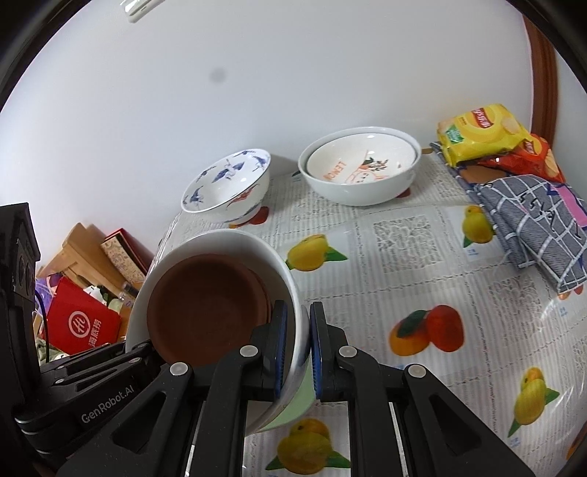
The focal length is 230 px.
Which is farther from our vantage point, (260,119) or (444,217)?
(260,119)

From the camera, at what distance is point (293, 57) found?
28.1 centimetres

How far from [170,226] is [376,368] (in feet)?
1.800

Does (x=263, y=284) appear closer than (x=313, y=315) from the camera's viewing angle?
No

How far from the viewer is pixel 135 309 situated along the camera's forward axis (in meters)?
0.120

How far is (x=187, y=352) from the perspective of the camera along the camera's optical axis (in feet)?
0.349

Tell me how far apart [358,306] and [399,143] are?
10.88 inches

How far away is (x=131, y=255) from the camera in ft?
2.035

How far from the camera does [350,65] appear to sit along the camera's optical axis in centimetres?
28.6

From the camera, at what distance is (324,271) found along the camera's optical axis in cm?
27.7

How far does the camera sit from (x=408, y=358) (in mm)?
183

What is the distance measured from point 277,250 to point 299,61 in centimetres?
32.5

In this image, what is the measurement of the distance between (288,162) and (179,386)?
1.473ft

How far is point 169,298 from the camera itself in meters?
0.119

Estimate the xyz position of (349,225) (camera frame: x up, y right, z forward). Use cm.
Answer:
(3.5, 7.1, 30.4)

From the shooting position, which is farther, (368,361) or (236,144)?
(236,144)

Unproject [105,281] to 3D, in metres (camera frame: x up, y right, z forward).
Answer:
(-0.122, -0.744, 0.635)
